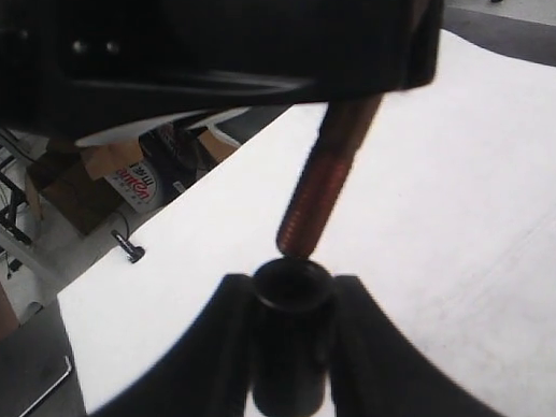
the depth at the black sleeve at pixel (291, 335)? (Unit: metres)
The black sleeve at pixel (291, 335) sits about 0.108 metres away.

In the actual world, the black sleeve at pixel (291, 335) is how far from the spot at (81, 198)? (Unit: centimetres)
About 212.9 centimetres.

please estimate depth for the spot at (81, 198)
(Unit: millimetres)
2093 millimetres from the camera.

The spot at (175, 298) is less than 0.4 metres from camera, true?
no

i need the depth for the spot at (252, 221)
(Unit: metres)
Its depth is about 0.620 metres.

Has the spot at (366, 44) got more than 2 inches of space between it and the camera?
yes

